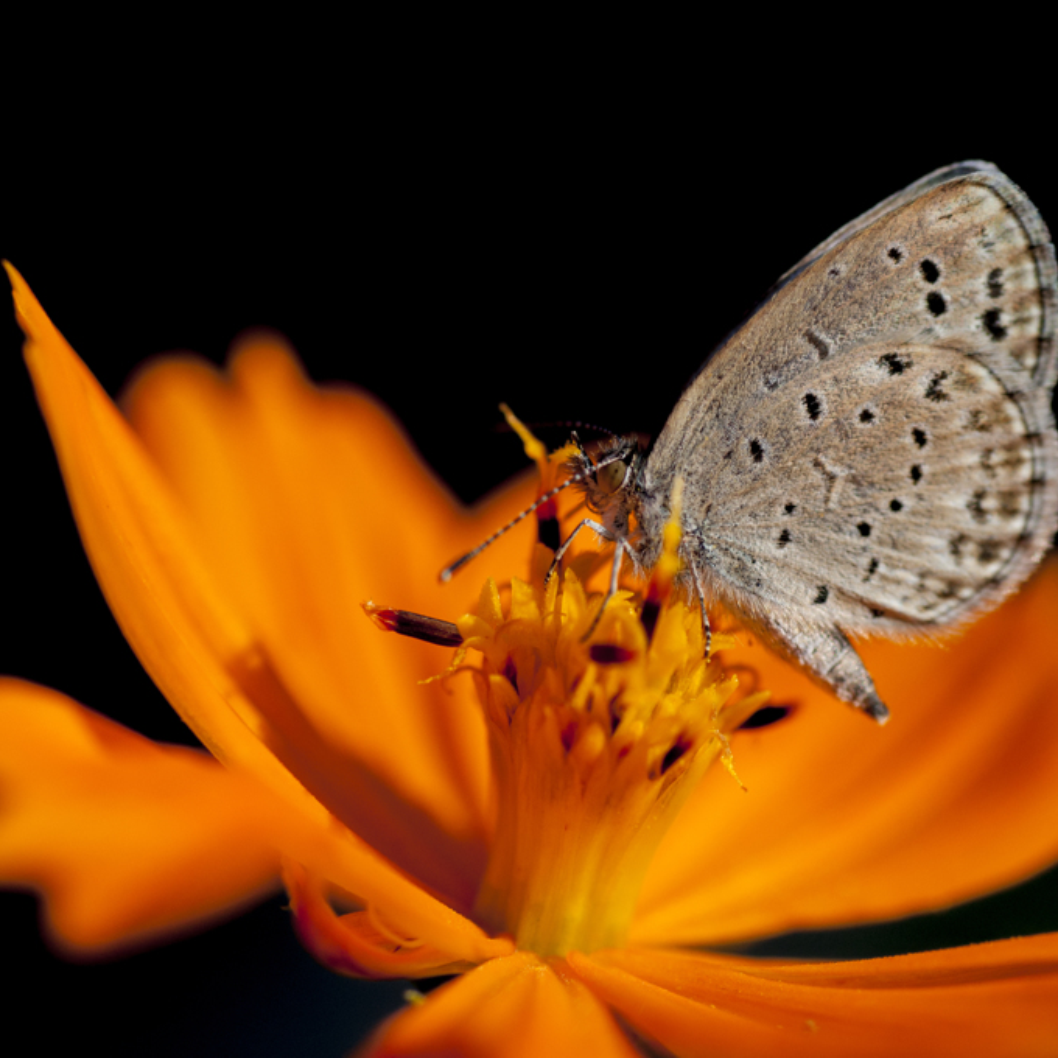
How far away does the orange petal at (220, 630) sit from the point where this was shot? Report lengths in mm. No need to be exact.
About 57 mm
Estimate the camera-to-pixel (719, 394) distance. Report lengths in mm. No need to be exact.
About 57 mm
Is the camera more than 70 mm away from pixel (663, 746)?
No
